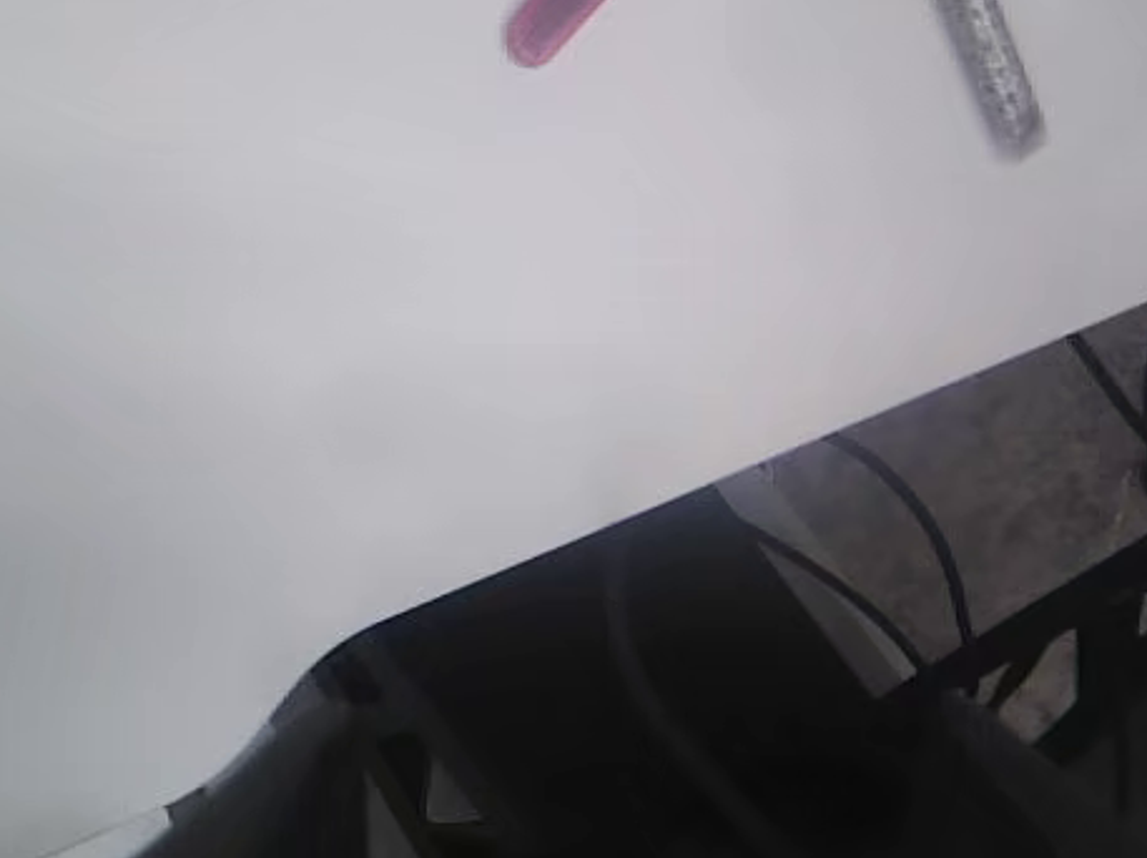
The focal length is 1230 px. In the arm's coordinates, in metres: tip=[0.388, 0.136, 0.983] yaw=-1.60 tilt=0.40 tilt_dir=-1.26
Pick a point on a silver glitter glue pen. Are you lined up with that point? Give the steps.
Silver glitter glue pen: pixel (995, 53)
Spot straight below the gripper: (309, 396)
Offset right in the picture ~ 0.209 m
Offset up in the picture ~ 0.092 m
Picture right, in the arm's axes = (cos(yaw), sin(yaw)) = (cos(-1.60), sin(-1.60)) = (-0.029, -1.000)
Picture up, in the arm's axes = (-sin(yaw), cos(yaw)) = (1.000, -0.029)
Move = offset right * picture right + offset up * picture up = 0.209 * (-0.029, -1.000) + 0.092 * (1.000, -0.029) = (0.086, -0.212) m
New position = tip + move = (0.388, 0.136) + (0.086, -0.212) = (0.474, -0.076) m
Length of the move = sqrt(0.086**2 + (-0.212)**2) = 0.229 m
Lined up (within 0.02 m)? 0.229 >= 0.02, so no
